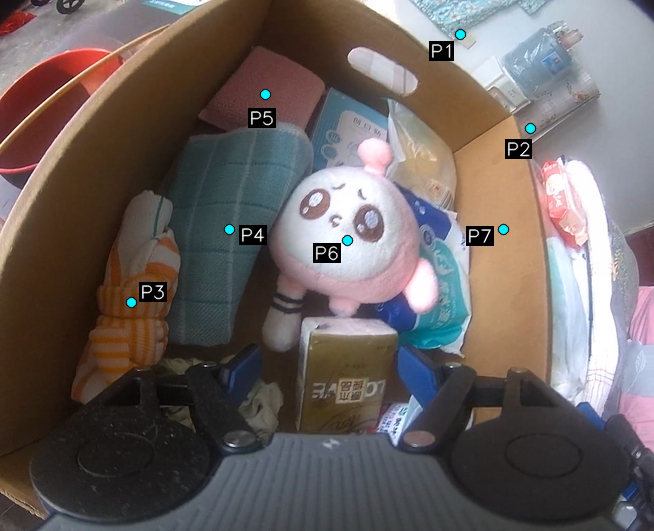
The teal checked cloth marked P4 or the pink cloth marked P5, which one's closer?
The teal checked cloth

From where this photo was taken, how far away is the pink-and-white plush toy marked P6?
Approx. 164 mm

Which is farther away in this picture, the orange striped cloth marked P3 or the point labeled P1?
The point labeled P1

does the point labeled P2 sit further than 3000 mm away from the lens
No

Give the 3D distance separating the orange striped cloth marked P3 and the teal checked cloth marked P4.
Approx. 67 mm

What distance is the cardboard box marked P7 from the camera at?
Approx. 235 mm

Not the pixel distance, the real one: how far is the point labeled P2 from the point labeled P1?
Approx. 718 mm

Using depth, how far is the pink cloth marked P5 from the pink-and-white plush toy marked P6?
Approx. 156 mm

